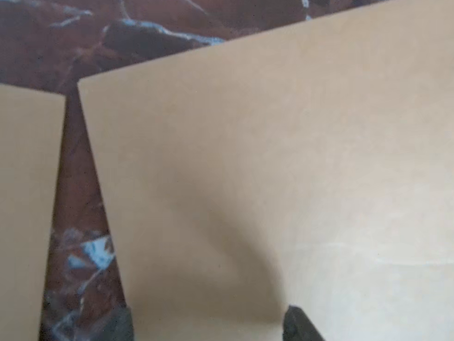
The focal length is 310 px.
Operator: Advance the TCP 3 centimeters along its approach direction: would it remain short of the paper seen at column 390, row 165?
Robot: No
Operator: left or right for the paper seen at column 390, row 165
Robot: Right
